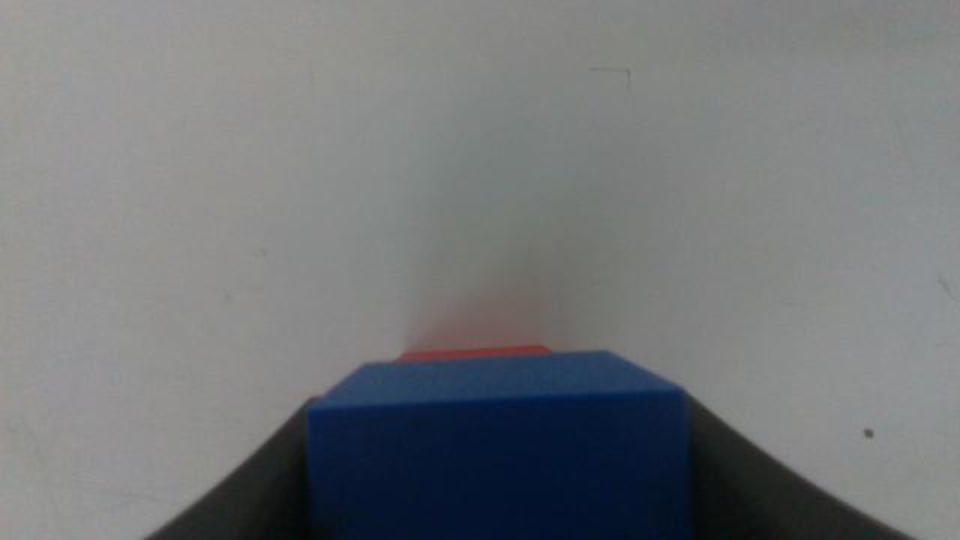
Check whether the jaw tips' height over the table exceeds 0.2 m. No
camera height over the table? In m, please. 0.234
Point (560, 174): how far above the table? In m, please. 0.000
